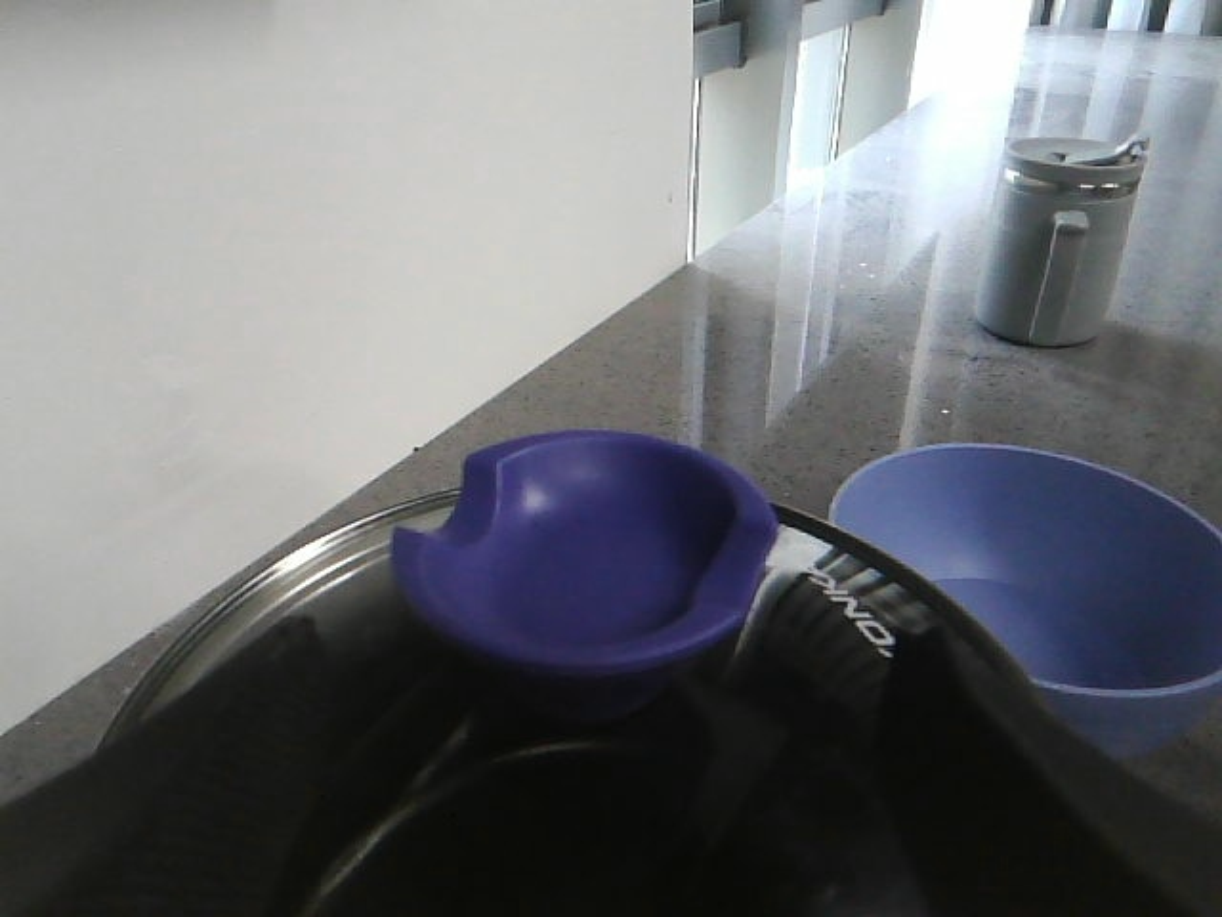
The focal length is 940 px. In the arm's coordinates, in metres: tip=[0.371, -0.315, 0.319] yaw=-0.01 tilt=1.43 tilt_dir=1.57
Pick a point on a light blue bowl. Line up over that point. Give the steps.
Light blue bowl: pixel (1089, 572)
Going straight down, the gripper lands: below the image
Offset right in the image ≈ 0.198 m
Offset up in the image ≈ 0.233 m
Image right, in the arm's axes = (cos(yaw), sin(yaw)) = (cos(-0.01), sin(-0.01)) = (1.000, -0.010)
Image up, in the arm's axes = (-sin(yaw), cos(yaw)) = (0.010, 1.000)
Move = offset right * image right + offset up * image up = 0.198 * (1.000, -0.010) + 0.233 * (0.010, 1.000) = (0.200, 0.231) m
New position = tip + move = (0.371, -0.315) + (0.200, 0.231) = (0.571, -0.084) m
Distance to move = sqrt(0.200^2 + 0.231^2) = 0.306 m
Already lined up (within 0.02 m)? 0.306 >= 0.02, so no
